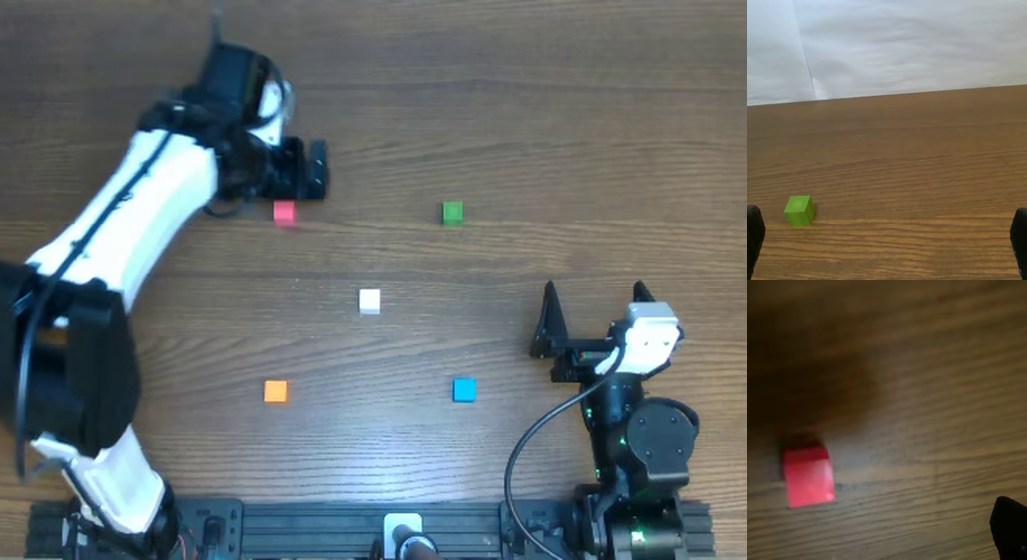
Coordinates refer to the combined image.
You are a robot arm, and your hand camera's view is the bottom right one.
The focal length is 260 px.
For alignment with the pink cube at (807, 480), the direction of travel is left.
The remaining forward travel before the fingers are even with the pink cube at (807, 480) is 4 centimetres.
